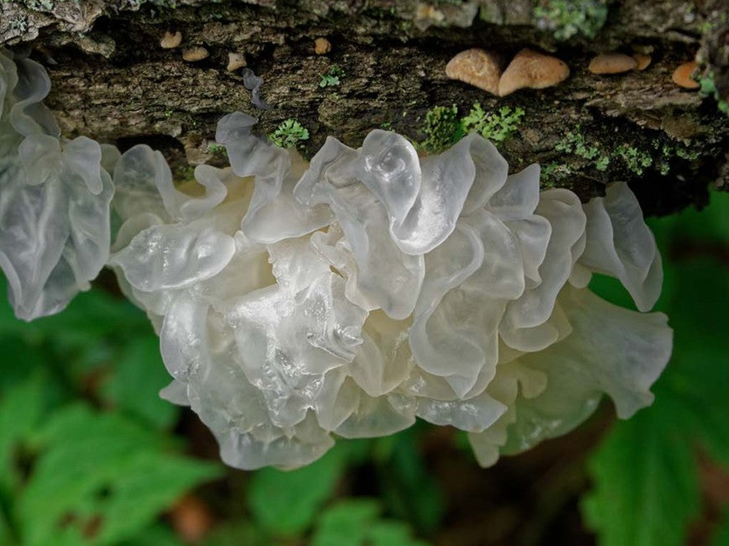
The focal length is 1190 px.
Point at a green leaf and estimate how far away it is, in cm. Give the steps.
Position in the image: (101, 478)
Endpoints: (19, 496), (214, 465)
Size in the image = √((214 - 19)² + (496 - 465)²) = 197 px
True size ≈ 6.0 cm
Depth = focal length · true size / size in the image = 1190 · 6.0 / 197 = 36.2 cm
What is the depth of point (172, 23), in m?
0.22
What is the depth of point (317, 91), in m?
0.23
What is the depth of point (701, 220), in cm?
38.4
